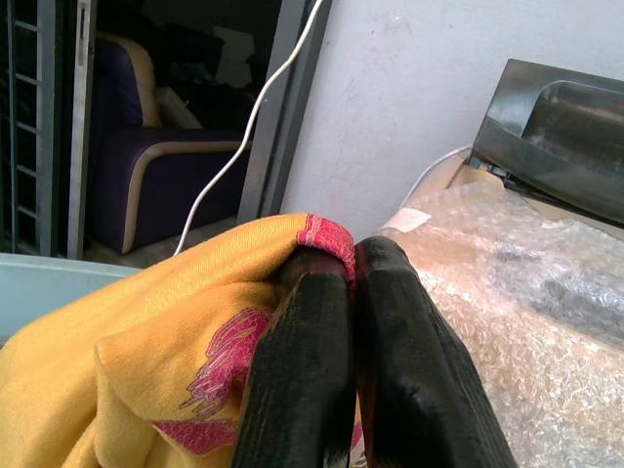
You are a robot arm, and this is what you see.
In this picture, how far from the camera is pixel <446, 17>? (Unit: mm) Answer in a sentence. It's roughly 708 mm from the lens.
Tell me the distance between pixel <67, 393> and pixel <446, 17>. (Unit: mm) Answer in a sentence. My estimate is 805 mm.
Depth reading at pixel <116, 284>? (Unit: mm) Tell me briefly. Around 119 mm.
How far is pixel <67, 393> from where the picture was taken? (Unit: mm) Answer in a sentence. The camera is 94 mm from pixel <67, 393>.
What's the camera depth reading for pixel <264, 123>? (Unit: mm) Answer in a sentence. Pixel <264, 123> sits about 838 mm away.
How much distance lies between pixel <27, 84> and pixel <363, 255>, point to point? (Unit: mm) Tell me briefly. approx 1431 mm
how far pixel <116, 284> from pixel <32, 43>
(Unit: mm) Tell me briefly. ~1335 mm
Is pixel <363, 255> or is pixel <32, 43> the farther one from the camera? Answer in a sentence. That would be pixel <32, 43>.
